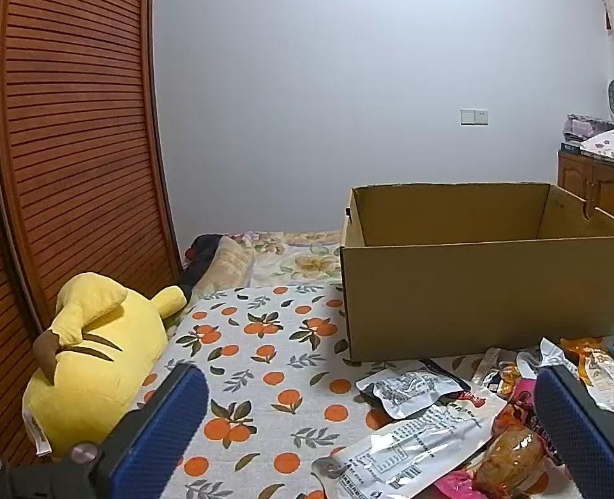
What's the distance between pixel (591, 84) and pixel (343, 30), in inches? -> Roughly 62.7 inches.
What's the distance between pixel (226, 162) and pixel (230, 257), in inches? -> Roughly 46.8 inches.
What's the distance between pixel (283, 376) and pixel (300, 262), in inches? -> Roughly 38.4 inches.
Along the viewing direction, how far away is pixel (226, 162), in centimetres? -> Roughly 221.3 centimetres.
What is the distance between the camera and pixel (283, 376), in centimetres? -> Roughly 36.4 centimetres.
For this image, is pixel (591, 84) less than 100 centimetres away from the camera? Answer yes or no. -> No.
